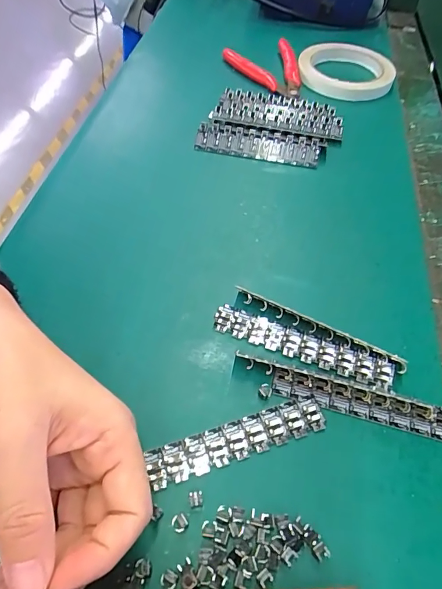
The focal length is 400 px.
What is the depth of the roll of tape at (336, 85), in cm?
45.0
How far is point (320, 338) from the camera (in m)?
0.235
